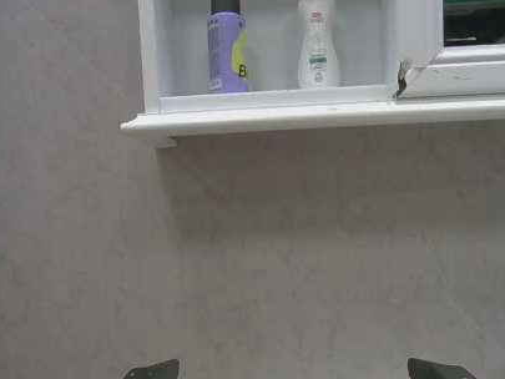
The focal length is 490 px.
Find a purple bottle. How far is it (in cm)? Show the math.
Position in the image: (226, 24)
Endpoints: (208, 41), (244, 40)
Size in pixels = sqrt((244 - 208)^2 + (41 - 40)^2) = 36 px
True size ≈ 4.1 cm
Depth = focal length * true size / size in pixels = 490 * 4.1 / 36 = 55.8 cm
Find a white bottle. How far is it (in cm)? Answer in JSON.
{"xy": [318, 71], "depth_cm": 56.2}
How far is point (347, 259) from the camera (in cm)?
64.3
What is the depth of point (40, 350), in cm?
69.6
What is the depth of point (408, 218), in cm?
63.0
